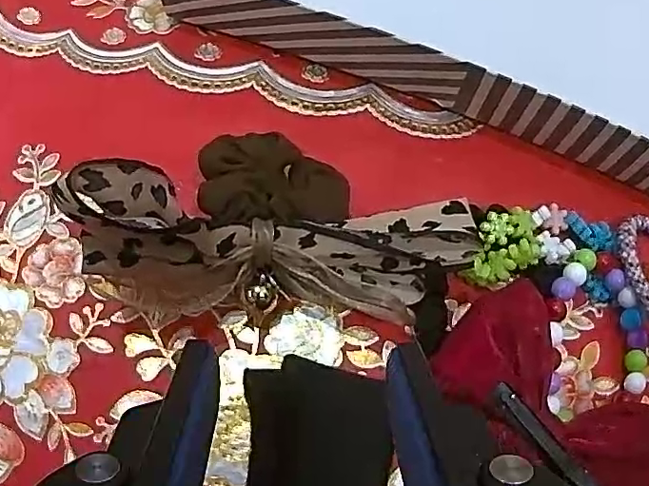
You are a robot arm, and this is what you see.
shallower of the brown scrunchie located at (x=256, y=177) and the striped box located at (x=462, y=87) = brown scrunchie
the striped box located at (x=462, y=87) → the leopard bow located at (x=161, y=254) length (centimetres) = 13.9
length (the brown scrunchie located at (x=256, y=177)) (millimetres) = 51
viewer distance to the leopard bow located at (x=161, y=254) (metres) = 0.181
